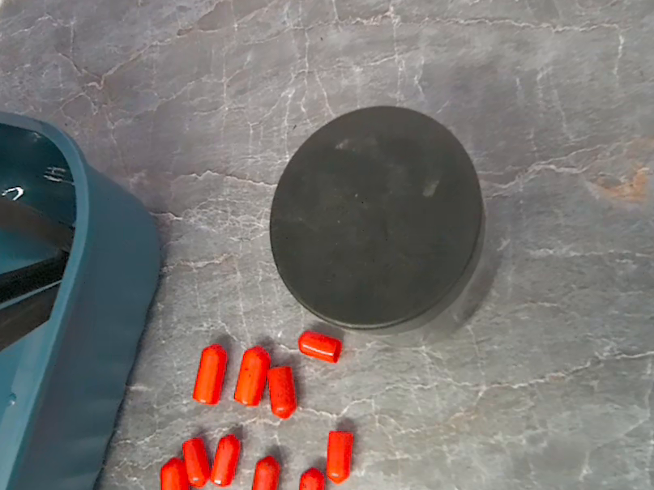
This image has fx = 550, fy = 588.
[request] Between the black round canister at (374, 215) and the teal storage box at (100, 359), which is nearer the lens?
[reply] black round canister
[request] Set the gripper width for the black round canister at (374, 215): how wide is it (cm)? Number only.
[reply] 6.9
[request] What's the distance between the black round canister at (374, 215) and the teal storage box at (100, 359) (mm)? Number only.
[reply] 133
